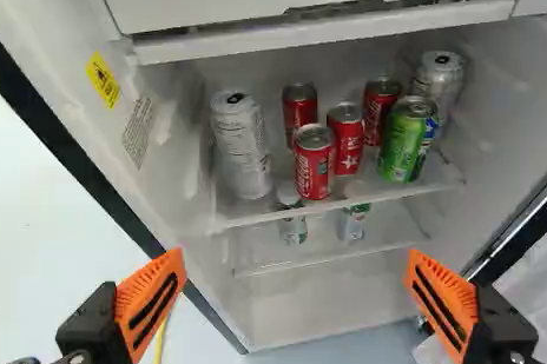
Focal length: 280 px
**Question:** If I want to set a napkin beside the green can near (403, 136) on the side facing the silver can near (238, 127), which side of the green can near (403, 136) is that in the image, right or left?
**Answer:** left

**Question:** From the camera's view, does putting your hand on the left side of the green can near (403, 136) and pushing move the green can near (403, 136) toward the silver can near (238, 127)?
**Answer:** no

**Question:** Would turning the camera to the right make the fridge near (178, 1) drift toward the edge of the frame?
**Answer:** yes

